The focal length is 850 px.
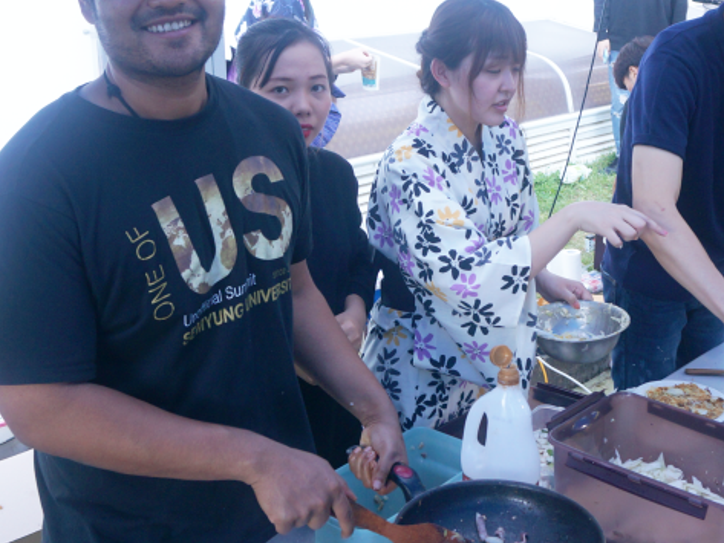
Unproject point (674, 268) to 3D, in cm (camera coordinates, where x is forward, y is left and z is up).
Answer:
(227, -85, 1)

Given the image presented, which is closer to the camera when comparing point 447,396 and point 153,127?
point 153,127

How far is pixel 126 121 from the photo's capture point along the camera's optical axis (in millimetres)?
1438

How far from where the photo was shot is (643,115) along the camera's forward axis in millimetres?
2375

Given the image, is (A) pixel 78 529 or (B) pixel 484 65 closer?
(A) pixel 78 529

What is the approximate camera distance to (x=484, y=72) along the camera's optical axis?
2255mm

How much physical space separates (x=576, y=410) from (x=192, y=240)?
3.04 feet

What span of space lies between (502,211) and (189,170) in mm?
1151

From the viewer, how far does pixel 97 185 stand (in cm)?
138

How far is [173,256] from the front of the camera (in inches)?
56.8

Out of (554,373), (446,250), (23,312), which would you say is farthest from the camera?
(554,373)

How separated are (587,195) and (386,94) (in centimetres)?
201

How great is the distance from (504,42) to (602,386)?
2588 mm

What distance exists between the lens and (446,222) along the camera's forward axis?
2.17 meters

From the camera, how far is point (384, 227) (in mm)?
2392

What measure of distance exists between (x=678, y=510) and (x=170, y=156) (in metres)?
1.10

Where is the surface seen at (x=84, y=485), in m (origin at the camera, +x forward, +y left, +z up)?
(1.52, 0.48, -0.37)

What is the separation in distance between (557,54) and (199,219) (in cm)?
824

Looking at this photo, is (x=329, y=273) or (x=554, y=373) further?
(x=554, y=373)

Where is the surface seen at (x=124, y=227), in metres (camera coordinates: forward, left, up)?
(1.39, 0.38, 0.07)

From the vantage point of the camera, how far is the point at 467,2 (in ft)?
7.53

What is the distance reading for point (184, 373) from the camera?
4.94ft

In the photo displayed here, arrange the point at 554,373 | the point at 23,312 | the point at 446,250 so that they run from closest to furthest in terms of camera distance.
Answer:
the point at 23,312, the point at 446,250, the point at 554,373
